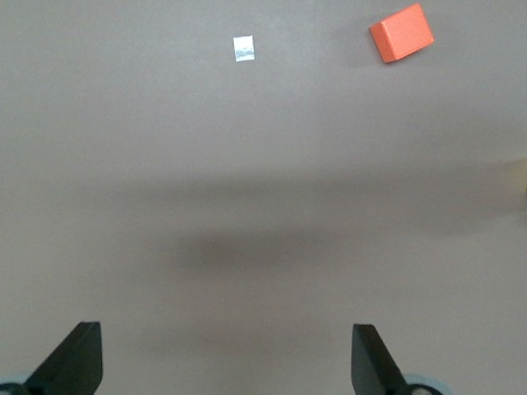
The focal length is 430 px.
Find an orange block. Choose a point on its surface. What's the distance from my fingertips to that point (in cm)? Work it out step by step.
Where the fingertips would meet: at (228, 333), depth ≈ 16.4 cm
Orange block: at (403, 33), depth ≈ 49.3 cm
Forward = object depth - fingertip depth = 49.3 - 16.4 = 32.9 cm
Right of the fingertips ≈ 18.3 cm
Down from the fingertips ≈ -22.4 cm
Distance = √(forward² + right² + down²) = √(32.9² + 18.3² + (-22.4)²) = 43.8 cm
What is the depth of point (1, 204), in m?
0.57
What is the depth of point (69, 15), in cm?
53.1
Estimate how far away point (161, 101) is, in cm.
55.1
